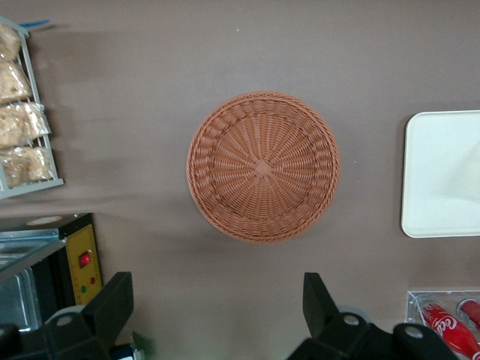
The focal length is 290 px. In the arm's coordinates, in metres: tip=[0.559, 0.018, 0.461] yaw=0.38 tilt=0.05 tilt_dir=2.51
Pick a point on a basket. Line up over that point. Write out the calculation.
Basket: at (262, 166)
Going straight down, the gripper lands at: (240, 182)
Gap right in the picture ≈ 0.044 m
Gap up in the picture ≈ 0.032 m
Picture right, in the arm's axes = (cos(yaw), sin(yaw)) = (cos(0.38), sin(0.38)) = (0.929, 0.371)
Picture up, in the arm's axes = (-sin(yaw), cos(yaw)) = (-0.371, 0.929)
Move = gap right * picture right + gap up * picture up = 0.044 * (0.929, 0.371) + 0.032 * (-0.371, 0.929) = (0.029, 0.046) m
Goal = tip + move = (0.559, 0.018) + (0.029, 0.046) = (0.588, 0.064) m
Length of the move = sqrt(0.029^2 + 0.046^2) = 0.054 m
Lined up before the move (within 0.02 m)? 0.054 >= 0.02, so no
